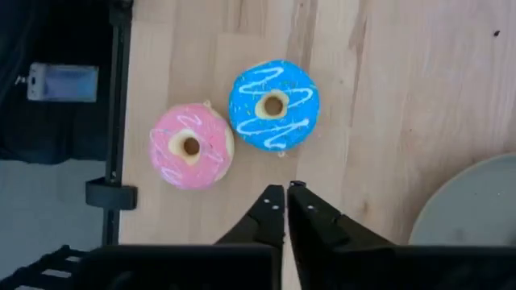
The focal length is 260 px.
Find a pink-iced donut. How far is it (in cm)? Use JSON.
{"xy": [192, 143], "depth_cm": 25.7}
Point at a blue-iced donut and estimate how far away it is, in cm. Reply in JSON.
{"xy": [275, 127], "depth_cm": 23.1}
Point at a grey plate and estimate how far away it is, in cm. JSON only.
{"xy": [466, 217], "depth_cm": 24.4}
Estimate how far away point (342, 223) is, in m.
0.069
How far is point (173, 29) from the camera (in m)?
0.262
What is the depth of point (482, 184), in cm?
23.5
